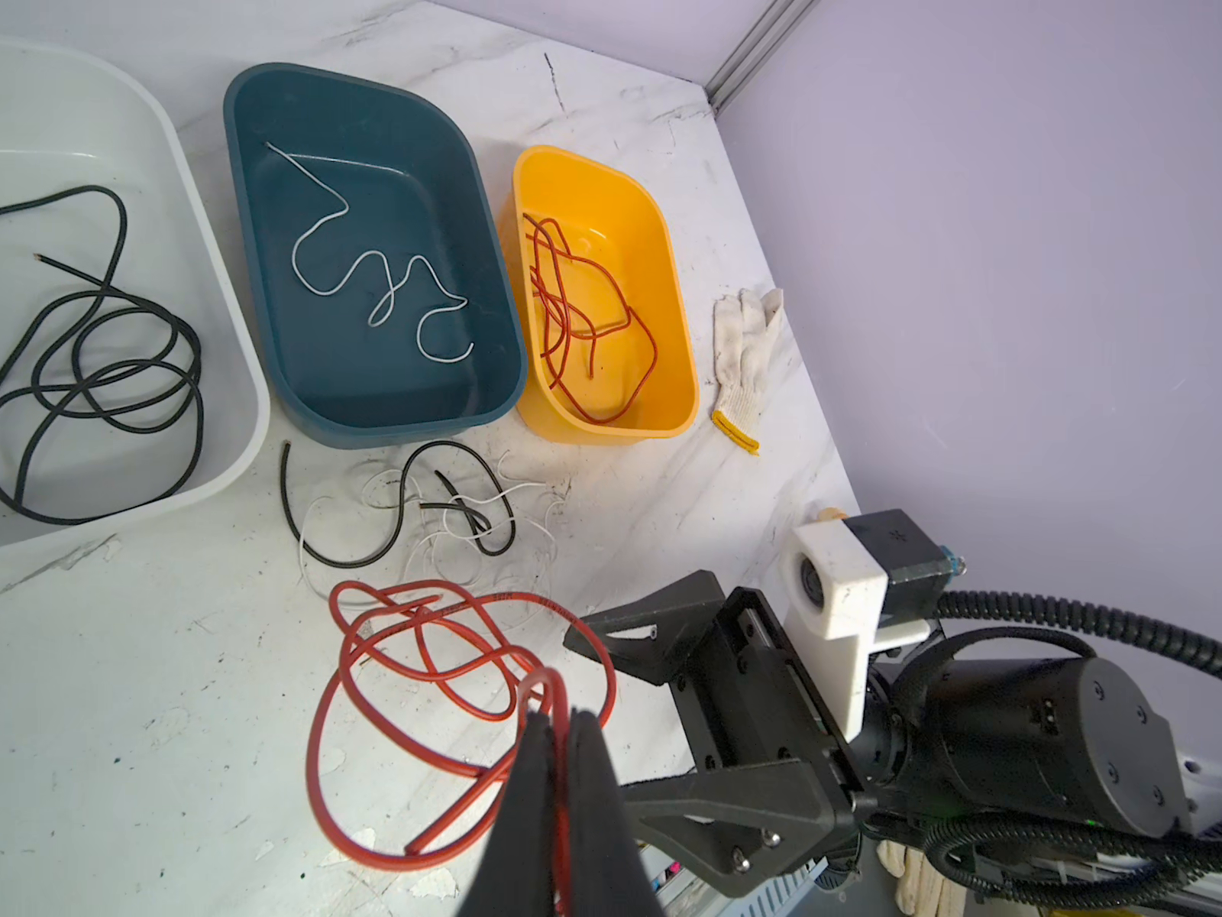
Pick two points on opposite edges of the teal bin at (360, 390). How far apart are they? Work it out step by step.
Real span ~ 25.1 cm
Edges: (349, 76), (407, 441)
Span in the image = sqrt((407 - 349)**2 + (441 - 76)**2) = 370 px
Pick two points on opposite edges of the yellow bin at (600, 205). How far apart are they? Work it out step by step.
Real span ~ 25.2 cm
Edges: (583, 158), (612, 444)
Span in the image = sqrt((612 - 583)**2 + (444 - 158)**2) = 287 px
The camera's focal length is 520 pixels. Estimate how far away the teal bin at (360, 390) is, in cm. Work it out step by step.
Depth = focal length * real span / span in the image = 520 * 25.1 / 370 = 35.3 cm
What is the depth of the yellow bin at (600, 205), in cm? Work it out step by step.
Depth = focal length * real span / span in the image = 520 * 25.2 / 287 = 45.7 cm
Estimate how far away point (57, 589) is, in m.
0.265
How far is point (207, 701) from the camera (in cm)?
28.2
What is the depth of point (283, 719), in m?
0.297
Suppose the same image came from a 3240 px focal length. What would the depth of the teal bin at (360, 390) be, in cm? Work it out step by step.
Depth = focal length * real span / span in the image = 3240 * 25.1 / 370 = 219.8 cm
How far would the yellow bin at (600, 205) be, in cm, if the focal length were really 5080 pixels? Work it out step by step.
Depth = focal length * real span / span in the image = 5080 * 25.2 / 287 = 446.0 cm
